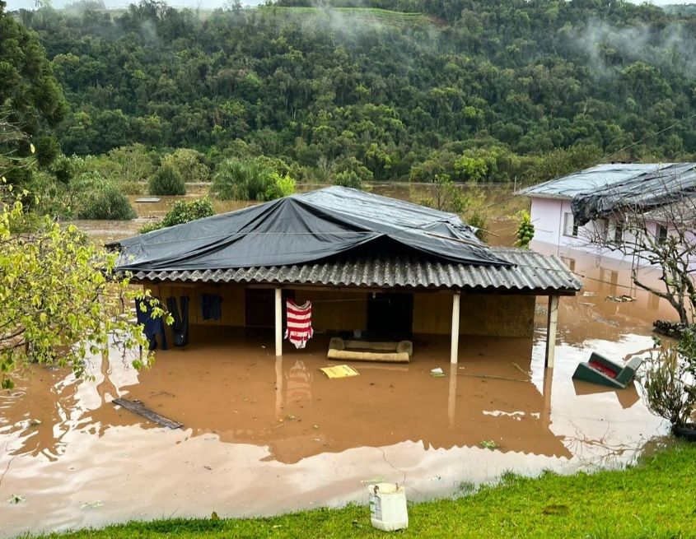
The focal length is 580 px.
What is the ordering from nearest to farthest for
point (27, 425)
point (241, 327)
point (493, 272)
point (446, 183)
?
1. point (27, 425)
2. point (493, 272)
3. point (241, 327)
4. point (446, 183)

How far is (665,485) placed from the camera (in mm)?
7180

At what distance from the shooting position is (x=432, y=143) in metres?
66.1

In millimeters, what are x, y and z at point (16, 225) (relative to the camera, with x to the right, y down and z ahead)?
(-6976, -917, 12273)

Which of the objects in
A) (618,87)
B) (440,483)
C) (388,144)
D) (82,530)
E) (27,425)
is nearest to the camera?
(82,530)

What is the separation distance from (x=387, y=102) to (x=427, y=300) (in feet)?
217

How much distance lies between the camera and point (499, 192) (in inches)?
1724

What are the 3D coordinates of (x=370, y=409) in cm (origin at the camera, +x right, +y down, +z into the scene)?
(40, 250, 1042)

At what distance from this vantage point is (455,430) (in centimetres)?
972

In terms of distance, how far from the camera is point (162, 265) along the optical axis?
1326 centimetres

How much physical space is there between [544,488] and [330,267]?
23.4ft

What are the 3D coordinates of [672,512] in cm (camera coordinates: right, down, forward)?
(330, 247, 595)

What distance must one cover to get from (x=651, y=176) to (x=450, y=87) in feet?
182

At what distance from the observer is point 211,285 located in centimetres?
1386

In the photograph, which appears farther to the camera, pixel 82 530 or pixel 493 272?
pixel 493 272

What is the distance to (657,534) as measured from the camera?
16.7ft

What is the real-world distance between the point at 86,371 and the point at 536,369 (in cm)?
931

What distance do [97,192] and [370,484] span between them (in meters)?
31.2

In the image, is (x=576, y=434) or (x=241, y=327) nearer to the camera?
(x=576, y=434)

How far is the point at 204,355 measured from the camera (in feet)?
43.8

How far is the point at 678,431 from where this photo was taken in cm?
928

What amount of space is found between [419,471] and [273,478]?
2049 millimetres

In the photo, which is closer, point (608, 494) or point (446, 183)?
point (608, 494)
